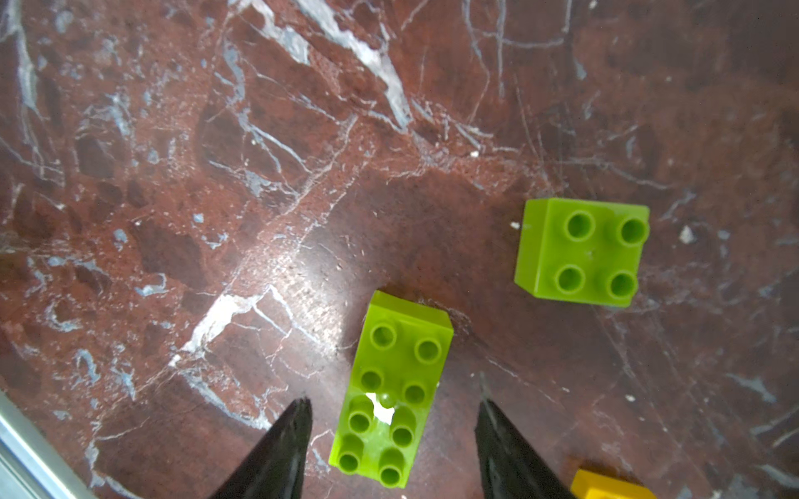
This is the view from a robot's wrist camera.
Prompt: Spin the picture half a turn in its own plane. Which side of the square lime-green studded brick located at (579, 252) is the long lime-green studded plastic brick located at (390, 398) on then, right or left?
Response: Right.

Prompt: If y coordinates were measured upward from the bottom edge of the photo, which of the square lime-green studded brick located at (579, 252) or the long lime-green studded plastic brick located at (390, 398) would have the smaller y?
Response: The long lime-green studded plastic brick.

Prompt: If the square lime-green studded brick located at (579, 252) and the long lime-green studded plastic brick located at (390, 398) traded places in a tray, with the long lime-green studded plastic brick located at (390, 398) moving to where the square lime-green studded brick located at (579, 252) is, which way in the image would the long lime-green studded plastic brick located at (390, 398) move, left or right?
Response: Right.

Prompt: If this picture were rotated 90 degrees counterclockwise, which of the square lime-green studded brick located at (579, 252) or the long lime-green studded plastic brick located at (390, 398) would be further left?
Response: The square lime-green studded brick.

